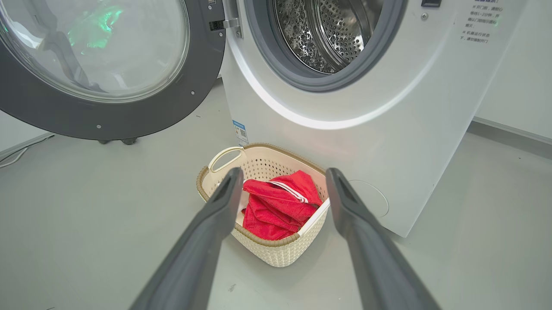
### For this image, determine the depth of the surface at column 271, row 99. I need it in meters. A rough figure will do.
0.51

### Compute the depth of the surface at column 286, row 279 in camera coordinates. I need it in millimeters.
435

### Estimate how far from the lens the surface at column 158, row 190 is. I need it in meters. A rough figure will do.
0.66

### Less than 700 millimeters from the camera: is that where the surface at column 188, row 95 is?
Yes.

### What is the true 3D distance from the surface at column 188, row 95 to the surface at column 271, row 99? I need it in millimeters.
190

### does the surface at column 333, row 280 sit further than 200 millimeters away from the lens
Yes.

